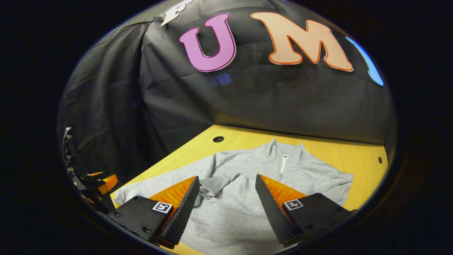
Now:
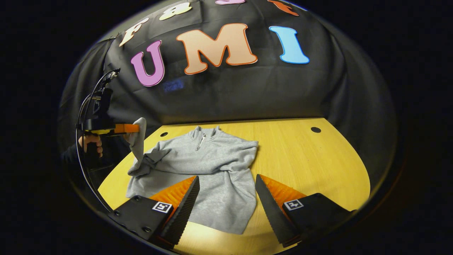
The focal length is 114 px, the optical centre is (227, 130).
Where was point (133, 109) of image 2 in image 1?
[178, 99]
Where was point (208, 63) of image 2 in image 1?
[302, 55]
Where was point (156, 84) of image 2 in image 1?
[219, 70]
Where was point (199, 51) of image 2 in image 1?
[288, 36]
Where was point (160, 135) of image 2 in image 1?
[213, 139]
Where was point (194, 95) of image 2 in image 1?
[275, 94]
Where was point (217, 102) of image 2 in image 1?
[305, 110]
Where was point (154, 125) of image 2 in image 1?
[203, 122]
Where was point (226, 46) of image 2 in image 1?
[321, 41]
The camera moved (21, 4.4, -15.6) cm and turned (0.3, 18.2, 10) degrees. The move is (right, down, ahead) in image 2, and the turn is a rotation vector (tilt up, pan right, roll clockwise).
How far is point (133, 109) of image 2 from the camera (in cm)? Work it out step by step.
Match in image 1: (178, 99)
Lens distortion: too large to triangulate
Estimated depth ≈ 57.7 cm
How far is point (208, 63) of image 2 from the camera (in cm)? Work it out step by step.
Match in image 1: (302, 55)
Lens distortion: too large to triangulate
Estimated depth ≈ 47.7 cm
